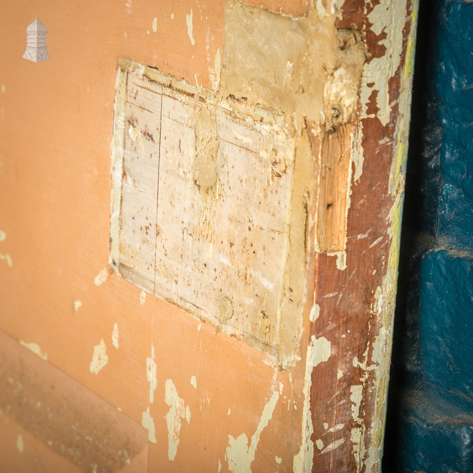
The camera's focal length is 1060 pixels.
Comparing the surface at (99,103) with the surface at (363,302), the nearer to the camera is the surface at (363,302).
From the viewpoint of this photo, the cream paint flake at (174,418) is 71.9 cm away.
Looking through the camera, the surface at (324,363) is about 60.4 cm away.
Looking through the camera, the surface at (437,285) is about 62.4 cm away.
A straight line from the surface at (363,302) to the cream paint flake at (174,418) would be 18.2 cm long.
